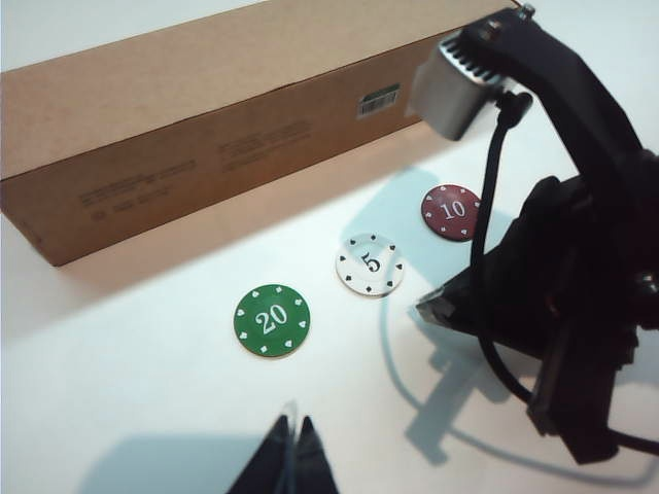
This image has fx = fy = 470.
- depth to the point at (226, 453): 21 centimetres
- depth of the point at (622, 464): 22 centimetres
- the point at (257, 239) vs the point at (479, 337) nearer camera: the point at (479, 337)
- farther from viewpoint the point at (215, 22) vs the point at (7, 205): the point at (215, 22)
- direct distance the point at (7, 205)–the point at (226, 453): 14 centimetres
